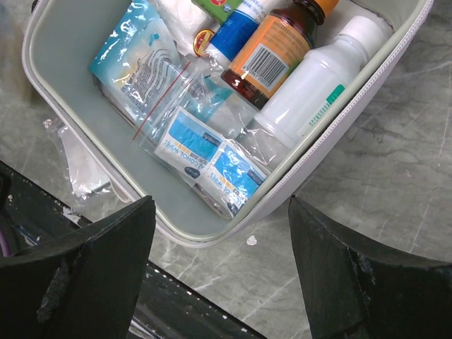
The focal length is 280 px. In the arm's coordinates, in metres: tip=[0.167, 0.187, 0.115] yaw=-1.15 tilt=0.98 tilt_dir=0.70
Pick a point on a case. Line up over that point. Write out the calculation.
Case: pixel (68, 31)
Spot straight below the gripper: (239, 199)
Gap right in the image ≈ -0.177 m
Gap up in the image ≈ 0.151 m
Image right, in the arm's axes = (cos(yaw), sin(yaw)) = (cos(-1.15), sin(-1.15)) = (0.408, -0.913)
Image up, in the arm's axes = (-sin(yaw), cos(yaw)) = (0.913, 0.408)
Move = gap right * image right + gap up * image up = -0.177 * (0.408, -0.913) + 0.151 * (0.913, 0.408) = (0.066, 0.223) m
Goal = tip + move = (0.167, 0.187) + (0.066, 0.223) = (0.233, 0.410) m
Distance to move = sqrt(0.066^2 + 0.223^2) = 0.233 m
Lined up to begin with (within 0.02 m)? 0.233 >= 0.02, so no
